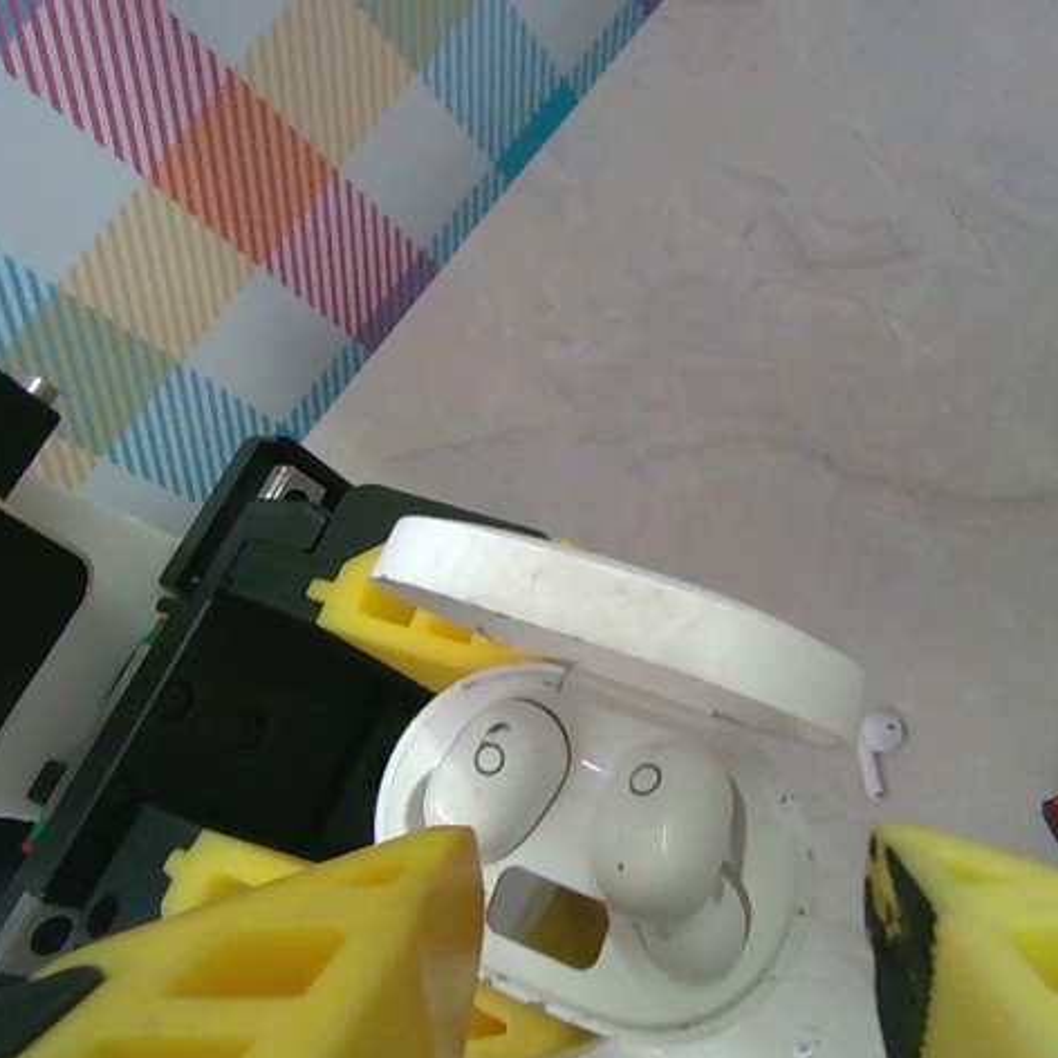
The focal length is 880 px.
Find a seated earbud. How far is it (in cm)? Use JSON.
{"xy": [500, 774], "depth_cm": 10.9}
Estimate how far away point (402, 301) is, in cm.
69.2
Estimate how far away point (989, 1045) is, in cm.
5.9
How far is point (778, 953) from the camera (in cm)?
10.3
